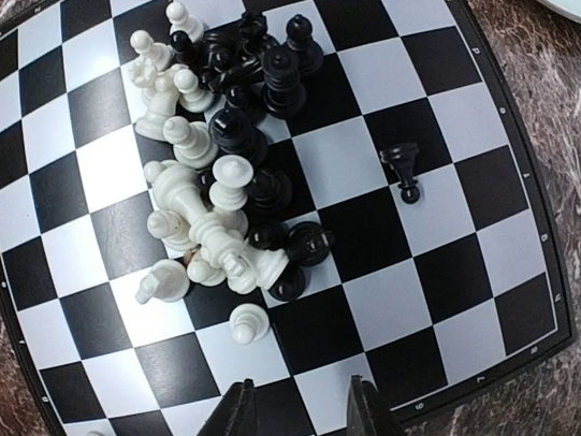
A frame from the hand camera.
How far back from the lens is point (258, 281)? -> 12.5cm
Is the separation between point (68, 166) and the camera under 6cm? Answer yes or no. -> No
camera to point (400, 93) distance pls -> 14.8cm
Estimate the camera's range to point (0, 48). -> 15.5cm
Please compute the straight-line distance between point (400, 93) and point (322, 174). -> 5.0cm
